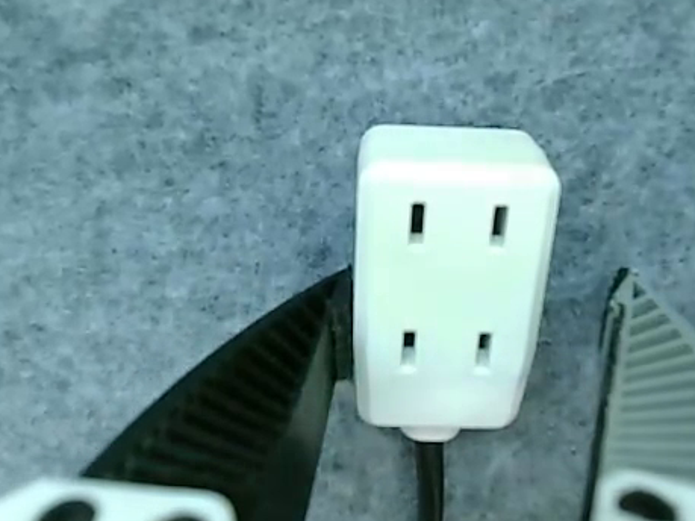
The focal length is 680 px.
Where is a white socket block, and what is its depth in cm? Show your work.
Position in the image: (455, 202)
Opposite edges: (355, 280), (544, 287)
Span in the image = sqrt((544 - 355)**2 + (287 - 280)**2) = 189 px
Physical span ~ 3.0 cm
Distance = focal length * physical span / span in the image = 680 * 3.0 / 189 = 10.8 cm
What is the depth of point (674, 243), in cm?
12.3
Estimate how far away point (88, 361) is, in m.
0.135
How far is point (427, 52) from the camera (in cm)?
11.3
